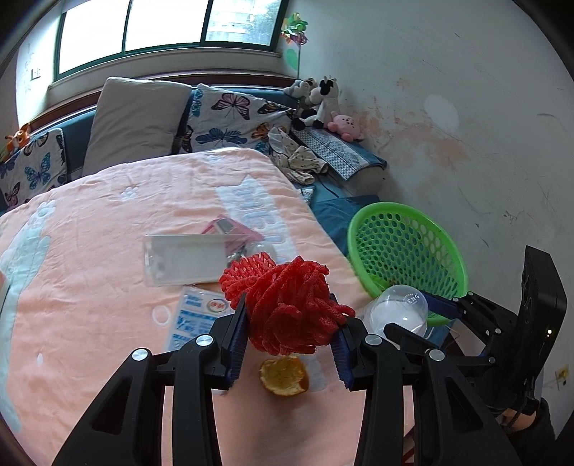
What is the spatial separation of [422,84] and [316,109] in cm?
64.8

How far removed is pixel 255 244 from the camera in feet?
1.046

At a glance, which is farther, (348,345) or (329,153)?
(329,153)

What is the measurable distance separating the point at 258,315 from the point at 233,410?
159mm

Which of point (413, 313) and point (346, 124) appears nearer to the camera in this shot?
point (413, 313)

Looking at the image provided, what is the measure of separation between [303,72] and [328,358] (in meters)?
1.760

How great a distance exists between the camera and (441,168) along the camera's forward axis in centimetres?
77.9

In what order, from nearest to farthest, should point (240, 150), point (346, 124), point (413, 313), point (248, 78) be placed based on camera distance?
point (413, 313)
point (240, 150)
point (346, 124)
point (248, 78)

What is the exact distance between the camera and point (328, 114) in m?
1.104

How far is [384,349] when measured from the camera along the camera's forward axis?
7.1 cm

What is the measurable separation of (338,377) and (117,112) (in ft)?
4.129

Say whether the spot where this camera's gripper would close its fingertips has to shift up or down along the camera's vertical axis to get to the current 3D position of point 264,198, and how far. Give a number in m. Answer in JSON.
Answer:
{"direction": "up", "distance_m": 0.122}

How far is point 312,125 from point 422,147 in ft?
2.089

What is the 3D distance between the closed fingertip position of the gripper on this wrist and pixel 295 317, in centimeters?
3.2

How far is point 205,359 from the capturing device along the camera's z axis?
0.228ft

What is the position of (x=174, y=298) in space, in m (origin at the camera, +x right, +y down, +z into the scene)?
(-0.139, 0.068, 0.245)

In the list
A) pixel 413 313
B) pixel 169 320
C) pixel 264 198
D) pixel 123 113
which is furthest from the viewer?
pixel 123 113

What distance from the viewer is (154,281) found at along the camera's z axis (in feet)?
0.697

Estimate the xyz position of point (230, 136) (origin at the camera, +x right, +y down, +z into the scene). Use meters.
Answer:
(-0.288, -0.555, 1.018)

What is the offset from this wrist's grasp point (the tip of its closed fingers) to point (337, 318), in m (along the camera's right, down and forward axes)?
(0.024, 0.000, -0.034)

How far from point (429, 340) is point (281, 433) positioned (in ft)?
2.242

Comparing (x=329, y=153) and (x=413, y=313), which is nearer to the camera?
(x=413, y=313)

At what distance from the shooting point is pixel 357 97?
1041 mm

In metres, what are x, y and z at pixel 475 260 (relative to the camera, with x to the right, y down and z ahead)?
(0.845, 0.071, 0.717)

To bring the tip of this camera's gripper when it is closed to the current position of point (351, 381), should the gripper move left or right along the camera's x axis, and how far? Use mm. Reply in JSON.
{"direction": "right", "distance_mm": 24}

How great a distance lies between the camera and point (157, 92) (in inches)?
29.32

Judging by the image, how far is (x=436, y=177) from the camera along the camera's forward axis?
0.811 m
